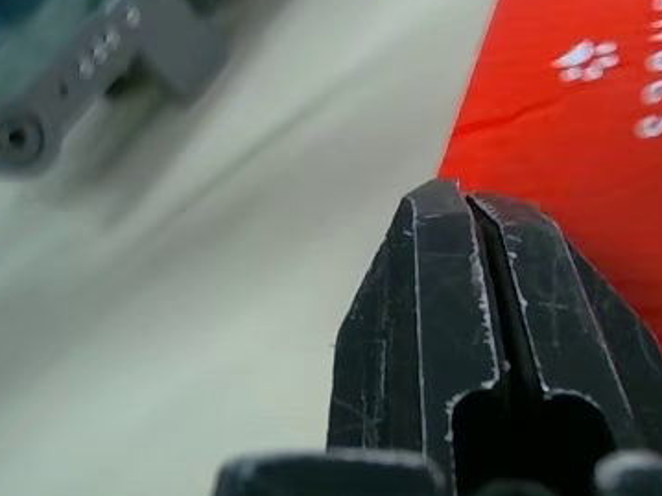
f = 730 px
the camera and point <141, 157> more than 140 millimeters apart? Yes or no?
yes

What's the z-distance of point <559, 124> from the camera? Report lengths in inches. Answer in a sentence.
Point <559, 124> lies at roughly 4.7 inches from the camera.

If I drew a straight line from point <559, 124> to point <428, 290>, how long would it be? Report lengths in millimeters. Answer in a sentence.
From point <559, 124> to point <428, 290> it is 62 millimeters.

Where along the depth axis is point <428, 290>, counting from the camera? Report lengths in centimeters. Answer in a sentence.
Relative to the camera, point <428, 290> sits at a depth of 6.9 centimeters.

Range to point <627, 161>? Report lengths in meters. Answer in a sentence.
In this image, the depth of point <627, 161> is roughly 0.107 meters.

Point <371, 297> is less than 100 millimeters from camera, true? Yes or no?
yes

